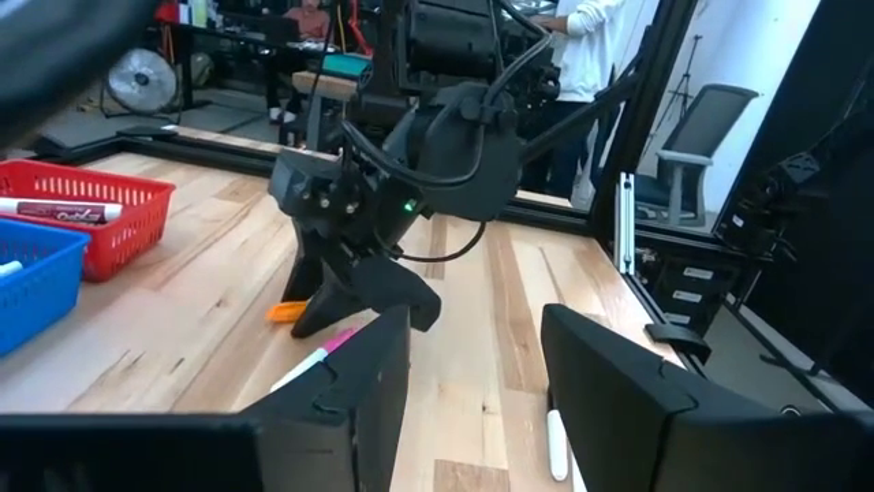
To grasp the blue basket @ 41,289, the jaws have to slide left.
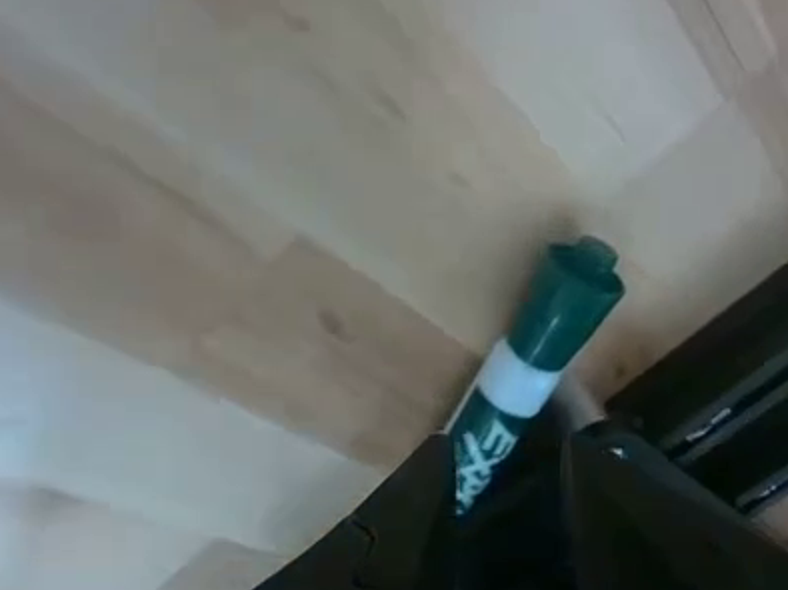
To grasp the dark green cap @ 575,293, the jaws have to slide right.
